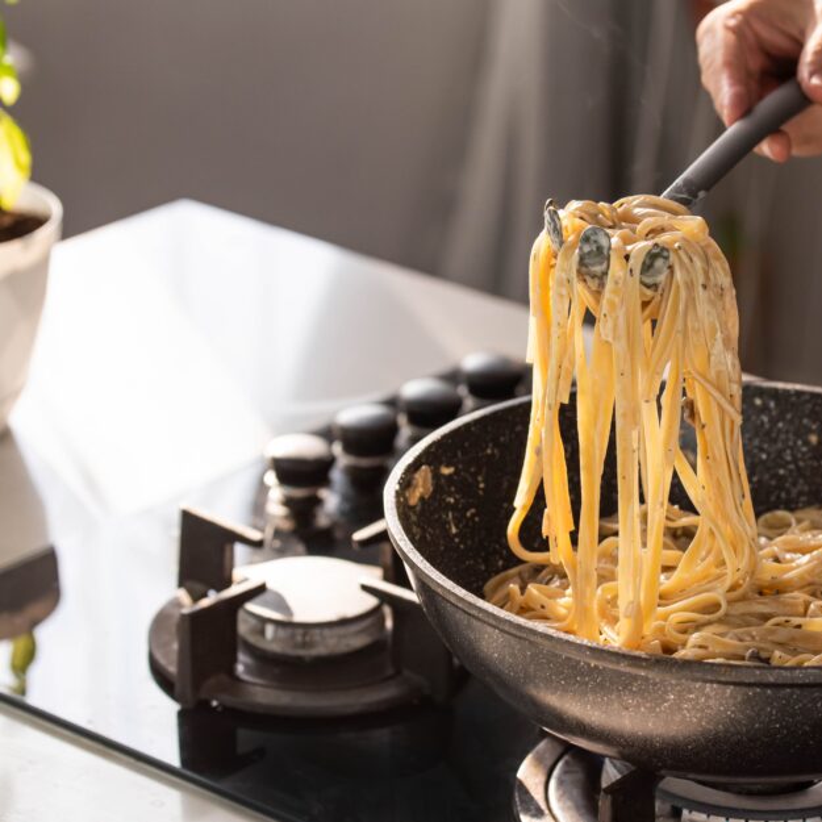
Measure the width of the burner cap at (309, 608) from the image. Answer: 0.07 metres
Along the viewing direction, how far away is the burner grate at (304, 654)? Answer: 1.23 metres
